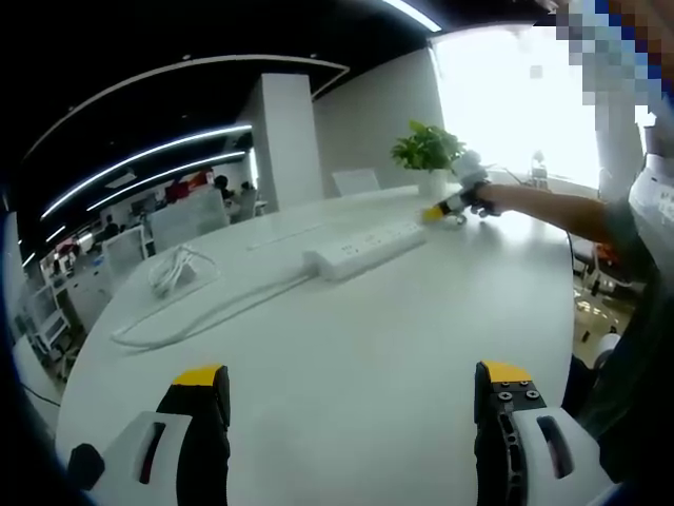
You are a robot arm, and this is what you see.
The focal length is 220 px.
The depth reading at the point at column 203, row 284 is 32.6 centimeters.
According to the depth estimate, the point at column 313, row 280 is 29.1 centimeters from the camera.
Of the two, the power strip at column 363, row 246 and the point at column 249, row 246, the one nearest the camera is the power strip at column 363, row 246.
